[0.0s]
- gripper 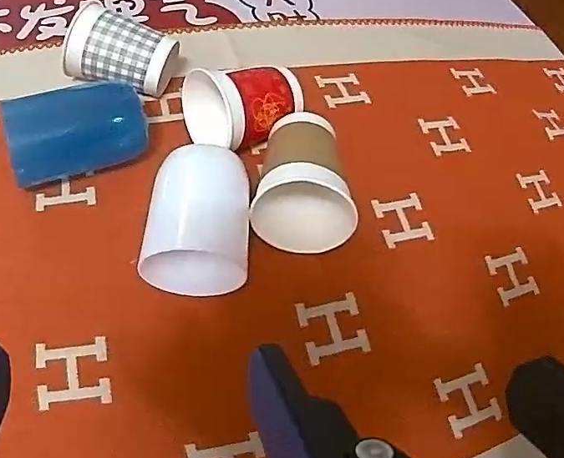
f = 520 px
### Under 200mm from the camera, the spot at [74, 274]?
No.

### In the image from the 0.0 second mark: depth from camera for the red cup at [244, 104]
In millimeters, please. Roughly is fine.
371mm.

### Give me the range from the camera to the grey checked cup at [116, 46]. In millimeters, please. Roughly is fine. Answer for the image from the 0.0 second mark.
392mm.

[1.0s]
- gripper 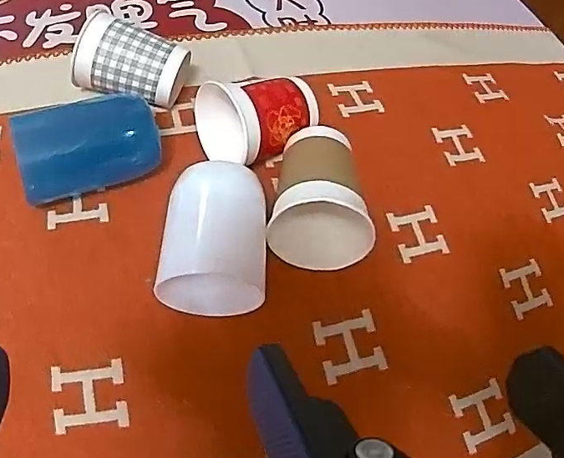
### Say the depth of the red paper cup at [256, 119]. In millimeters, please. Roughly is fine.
364mm.

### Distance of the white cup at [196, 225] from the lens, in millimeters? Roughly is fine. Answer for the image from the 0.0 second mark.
313mm.

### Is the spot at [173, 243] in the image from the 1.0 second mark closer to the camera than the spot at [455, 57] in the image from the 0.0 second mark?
Yes.

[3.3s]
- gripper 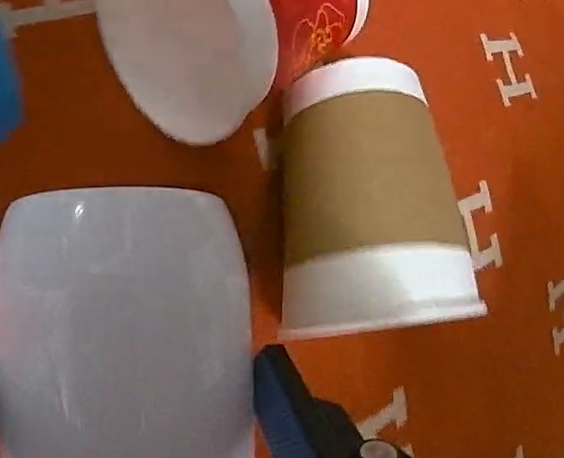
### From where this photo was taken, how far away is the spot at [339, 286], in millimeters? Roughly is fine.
144mm.

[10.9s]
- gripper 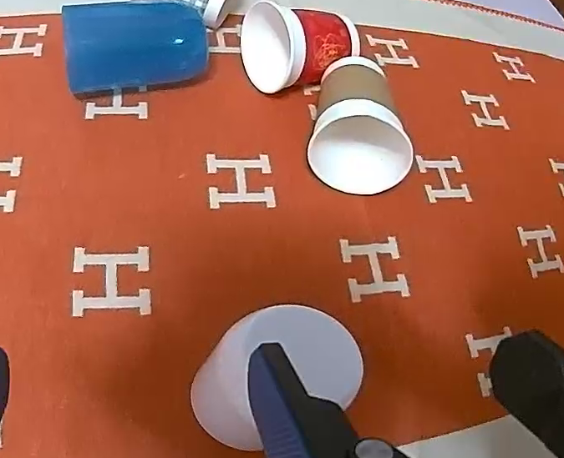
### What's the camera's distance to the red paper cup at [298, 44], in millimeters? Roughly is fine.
365mm.

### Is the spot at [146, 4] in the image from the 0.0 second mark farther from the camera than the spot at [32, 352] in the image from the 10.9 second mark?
Yes.

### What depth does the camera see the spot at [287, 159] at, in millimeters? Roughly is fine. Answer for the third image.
178mm.

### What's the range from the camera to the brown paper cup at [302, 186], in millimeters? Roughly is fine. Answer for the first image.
351mm.

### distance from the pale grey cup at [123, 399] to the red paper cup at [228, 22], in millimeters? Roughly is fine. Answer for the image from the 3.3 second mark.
98mm.

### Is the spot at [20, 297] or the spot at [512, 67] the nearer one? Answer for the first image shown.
The spot at [20, 297].

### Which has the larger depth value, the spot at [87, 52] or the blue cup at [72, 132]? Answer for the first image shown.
The spot at [87, 52].

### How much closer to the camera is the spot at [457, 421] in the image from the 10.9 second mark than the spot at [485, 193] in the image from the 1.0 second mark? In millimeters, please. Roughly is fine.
137mm.

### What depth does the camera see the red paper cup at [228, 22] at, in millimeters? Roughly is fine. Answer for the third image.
130mm.

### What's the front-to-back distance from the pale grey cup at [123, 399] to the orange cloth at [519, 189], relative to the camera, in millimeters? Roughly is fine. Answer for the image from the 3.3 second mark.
192mm.

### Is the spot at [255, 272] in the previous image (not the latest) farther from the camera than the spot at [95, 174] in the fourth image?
No.

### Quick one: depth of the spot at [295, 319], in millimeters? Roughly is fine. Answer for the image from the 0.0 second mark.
353mm.

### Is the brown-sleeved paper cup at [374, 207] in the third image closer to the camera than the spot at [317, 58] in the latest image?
Yes.

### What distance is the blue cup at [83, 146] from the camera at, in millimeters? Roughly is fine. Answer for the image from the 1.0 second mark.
334mm.

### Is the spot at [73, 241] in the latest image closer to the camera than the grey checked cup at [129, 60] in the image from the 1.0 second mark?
Yes.

